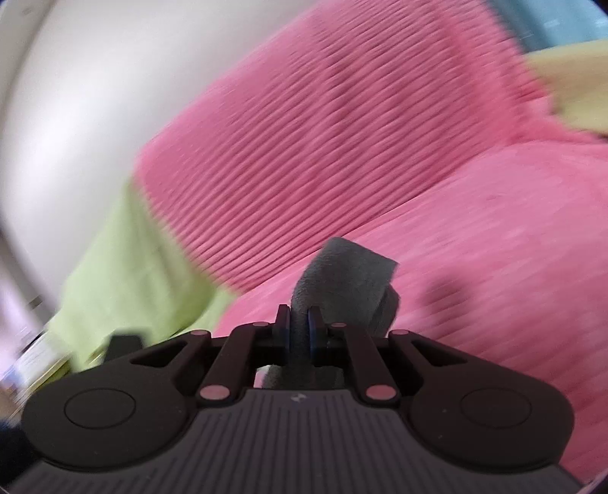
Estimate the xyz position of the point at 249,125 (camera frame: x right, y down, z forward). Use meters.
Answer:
(-0.095, -0.225, 0.489)

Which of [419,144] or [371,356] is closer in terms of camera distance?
[371,356]

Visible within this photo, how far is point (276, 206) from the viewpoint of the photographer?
0.542 metres

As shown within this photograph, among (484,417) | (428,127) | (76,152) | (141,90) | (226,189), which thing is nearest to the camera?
(484,417)

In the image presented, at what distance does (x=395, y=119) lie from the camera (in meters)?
0.441

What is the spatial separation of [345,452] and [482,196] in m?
0.431

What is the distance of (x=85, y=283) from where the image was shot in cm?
88.3

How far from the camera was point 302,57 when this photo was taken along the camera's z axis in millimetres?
433

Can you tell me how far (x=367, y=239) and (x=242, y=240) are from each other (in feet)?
0.852

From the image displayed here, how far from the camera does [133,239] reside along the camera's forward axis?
27.62 inches

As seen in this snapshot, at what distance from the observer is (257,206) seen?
1.800 feet

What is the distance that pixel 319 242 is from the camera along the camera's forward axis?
0.561 meters

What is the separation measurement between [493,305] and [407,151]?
0.332 metres

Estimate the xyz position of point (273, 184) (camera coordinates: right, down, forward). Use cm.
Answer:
(-5.0, -11.6, 52.3)

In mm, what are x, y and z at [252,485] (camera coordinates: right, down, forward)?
(-7, 37, 32)

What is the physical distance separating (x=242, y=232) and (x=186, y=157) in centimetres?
19.9

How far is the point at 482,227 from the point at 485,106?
27.3 centimetres

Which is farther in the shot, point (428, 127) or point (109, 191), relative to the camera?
point (109, 191)

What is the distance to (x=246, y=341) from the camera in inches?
3.30

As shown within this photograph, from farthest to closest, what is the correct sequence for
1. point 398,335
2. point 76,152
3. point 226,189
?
point 76,152 → point 226,189 → point 398,335

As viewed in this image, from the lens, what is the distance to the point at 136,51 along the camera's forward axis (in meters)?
0.634

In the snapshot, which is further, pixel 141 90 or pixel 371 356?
pixel 141 90

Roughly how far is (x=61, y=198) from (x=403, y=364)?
1389mm
